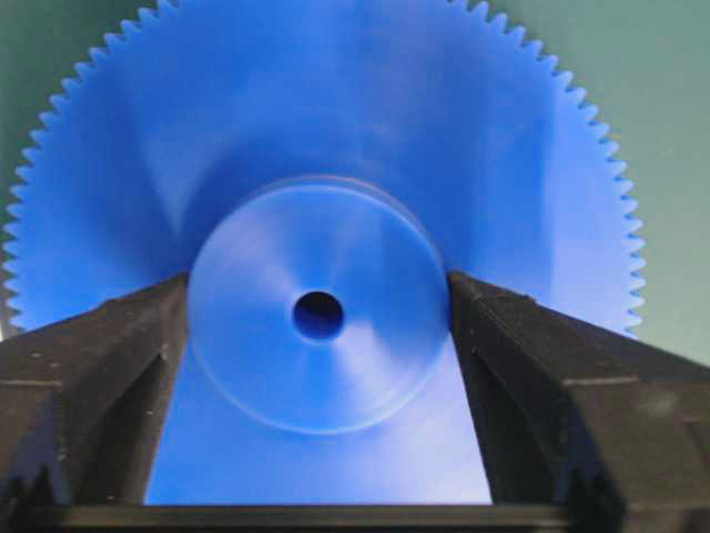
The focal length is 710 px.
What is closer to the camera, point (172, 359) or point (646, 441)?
point (646, 441)

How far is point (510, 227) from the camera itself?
169 mm

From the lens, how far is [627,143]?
6.71 inches

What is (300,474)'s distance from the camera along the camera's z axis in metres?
0.19

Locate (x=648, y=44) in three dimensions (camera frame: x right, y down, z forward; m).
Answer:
(0.071, -0.050, 0.162)

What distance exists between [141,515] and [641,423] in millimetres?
63

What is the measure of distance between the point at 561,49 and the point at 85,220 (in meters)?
0.12

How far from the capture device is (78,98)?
0.517 ft

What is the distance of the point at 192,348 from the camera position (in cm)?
16.4

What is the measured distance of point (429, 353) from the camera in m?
0.17

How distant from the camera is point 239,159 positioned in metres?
0.16

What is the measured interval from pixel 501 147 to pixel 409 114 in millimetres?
23

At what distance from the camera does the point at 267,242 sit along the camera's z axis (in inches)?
6.14

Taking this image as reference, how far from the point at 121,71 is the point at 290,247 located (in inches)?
2.12

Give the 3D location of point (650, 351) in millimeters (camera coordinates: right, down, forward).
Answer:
(47, 14, 106)

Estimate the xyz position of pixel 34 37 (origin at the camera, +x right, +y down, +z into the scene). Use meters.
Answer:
(-0.069, -0.051, 0.159)

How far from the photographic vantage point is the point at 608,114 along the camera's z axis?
16.8 centimetres

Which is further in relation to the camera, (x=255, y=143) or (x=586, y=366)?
(x=255, y=143)

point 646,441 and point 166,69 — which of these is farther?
point 166,69

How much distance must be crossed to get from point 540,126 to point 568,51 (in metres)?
0.02

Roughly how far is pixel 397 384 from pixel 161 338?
0.192 ft
